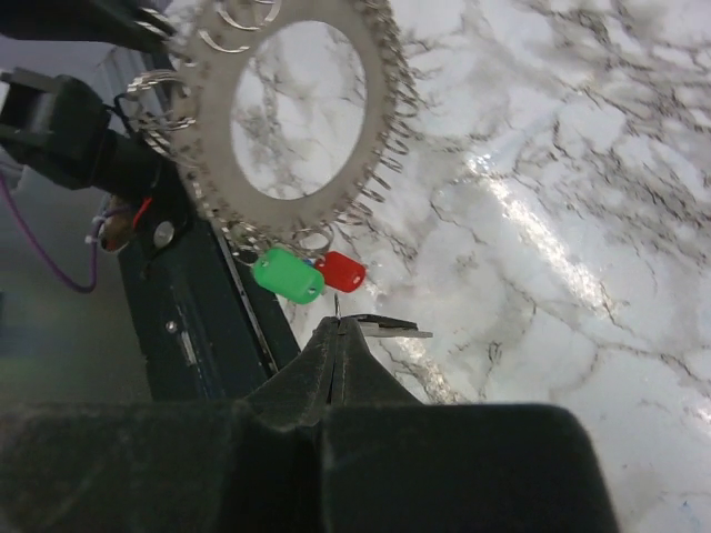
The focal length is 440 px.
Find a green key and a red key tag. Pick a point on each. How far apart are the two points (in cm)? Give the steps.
Green key: pixel (280, 271), depth ≈ 25.3 cm
Red key tag: pixel (344, 274), depth ≈ 29.9 cm
Gap in the image plane ≈ 3.6 cm
Depth gap = 29.9 − 25.3 = 4.6 cm
Distance = √(gap in the image plane² + depth gap²) = √(3.6² + 4.6²) = 5.8 cm
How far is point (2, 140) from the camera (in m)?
0.362
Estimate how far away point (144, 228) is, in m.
0.474
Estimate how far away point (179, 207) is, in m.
0.453
